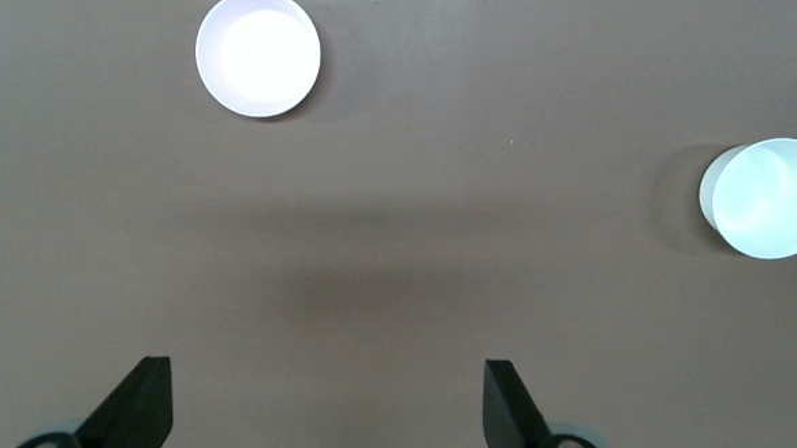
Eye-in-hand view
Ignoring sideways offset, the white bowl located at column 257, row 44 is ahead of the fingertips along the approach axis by 0.38 m.
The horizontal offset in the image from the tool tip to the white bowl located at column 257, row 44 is 0.10 m left.
